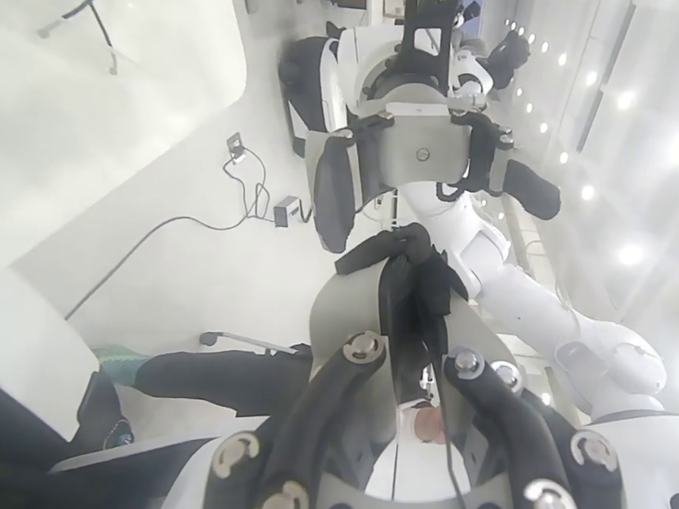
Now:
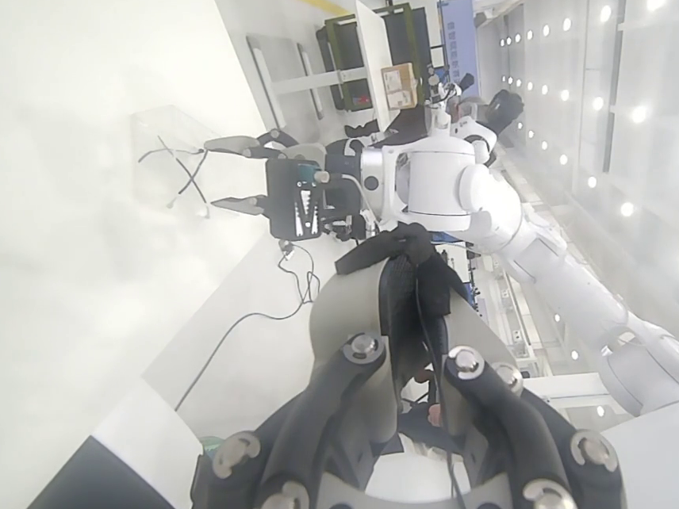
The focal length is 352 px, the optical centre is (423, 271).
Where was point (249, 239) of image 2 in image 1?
[181, 122]
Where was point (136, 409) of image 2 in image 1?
out of view
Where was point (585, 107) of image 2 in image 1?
[578, 78]
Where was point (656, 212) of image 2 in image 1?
[611, 201]
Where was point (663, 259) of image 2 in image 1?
[604, 248]
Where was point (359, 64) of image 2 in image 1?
out of view
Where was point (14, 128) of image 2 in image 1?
out of view
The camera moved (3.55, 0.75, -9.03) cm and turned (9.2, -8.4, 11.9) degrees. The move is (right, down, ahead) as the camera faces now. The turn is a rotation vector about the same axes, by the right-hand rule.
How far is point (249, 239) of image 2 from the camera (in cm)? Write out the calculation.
Match in image 1: (181, 122)
Lens distortion: small
With the camera's turn undone = (181, 122) rotated by (-9.2, 8.4, -11.9) degrees = (242, 235)
Shift in x = 242 - 249 = -7 px, too small to triangulate
Depth ≈ 51.4 cm
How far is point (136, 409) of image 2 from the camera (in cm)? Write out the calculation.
Match in image 1: out of view, so can't triangulate
Depth ≈ 65.2 cm
